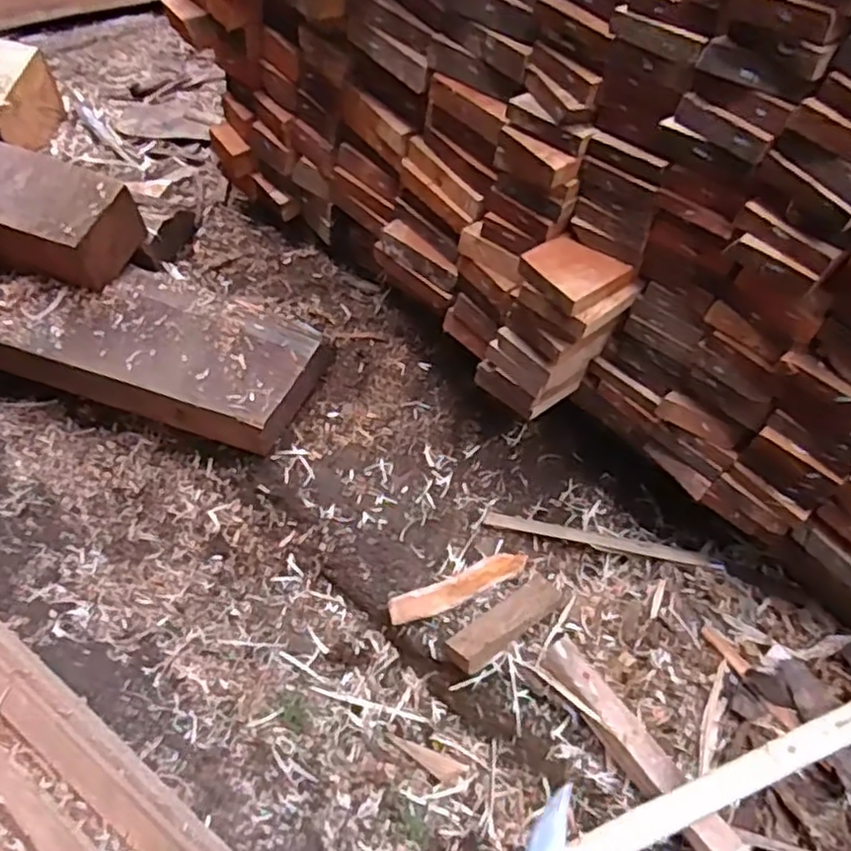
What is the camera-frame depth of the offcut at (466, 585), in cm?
120.8
